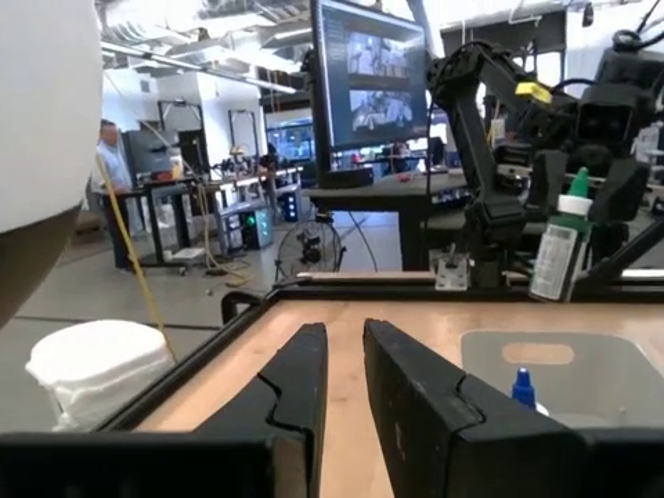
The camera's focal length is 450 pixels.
- Wrist camera up/down from the tool axis toward the grey tray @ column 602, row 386: down
- the white cap z distance from camera (inches): 15
- the grey tray forward distance from tips along the gripper's axis (inches): 8
- the white cap left-right relation to gripper: right
- the grey tray offset left or right of the jaws (inches): right: 9
